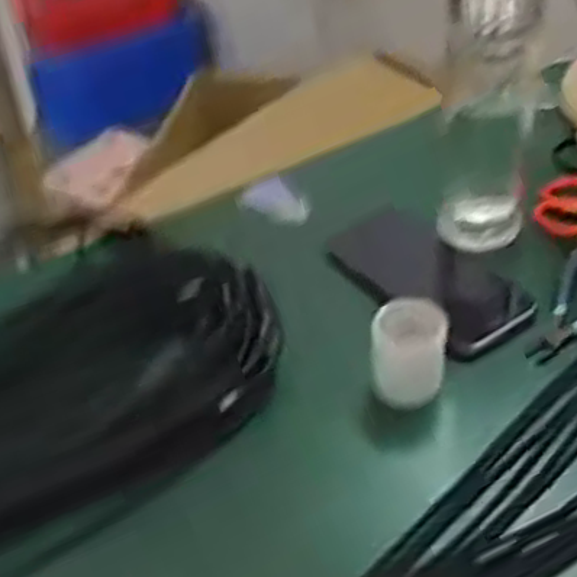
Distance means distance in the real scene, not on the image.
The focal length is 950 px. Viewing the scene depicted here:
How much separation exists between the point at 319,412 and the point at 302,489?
0.054m

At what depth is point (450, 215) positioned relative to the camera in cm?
73.7

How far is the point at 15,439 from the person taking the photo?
2.189 ft

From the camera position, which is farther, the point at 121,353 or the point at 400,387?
the point at 121,353

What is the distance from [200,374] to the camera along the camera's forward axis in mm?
663

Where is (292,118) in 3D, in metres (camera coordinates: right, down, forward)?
(0.006, -0.262, 1.467)

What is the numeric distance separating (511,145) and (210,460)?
0.314m

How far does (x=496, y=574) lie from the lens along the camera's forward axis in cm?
53.4

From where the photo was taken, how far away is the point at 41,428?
26.39 inches

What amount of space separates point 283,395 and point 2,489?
0.666 ft

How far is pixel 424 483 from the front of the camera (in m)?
0.604

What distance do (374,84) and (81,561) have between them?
88.1 centimetres

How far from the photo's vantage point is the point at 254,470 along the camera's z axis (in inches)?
25.72

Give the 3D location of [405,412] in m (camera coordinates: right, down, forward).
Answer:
(0.077, 0.081, 0.621)

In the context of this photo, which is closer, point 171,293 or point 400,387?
point 400,387

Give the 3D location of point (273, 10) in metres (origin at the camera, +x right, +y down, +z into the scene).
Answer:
(-0.029, -0.551, 1.889)

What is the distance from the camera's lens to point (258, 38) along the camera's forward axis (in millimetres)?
1956

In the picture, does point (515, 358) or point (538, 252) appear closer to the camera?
point (515, 358)

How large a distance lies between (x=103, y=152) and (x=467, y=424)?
1393 mm

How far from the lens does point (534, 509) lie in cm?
55.5

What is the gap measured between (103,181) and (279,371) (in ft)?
4.109
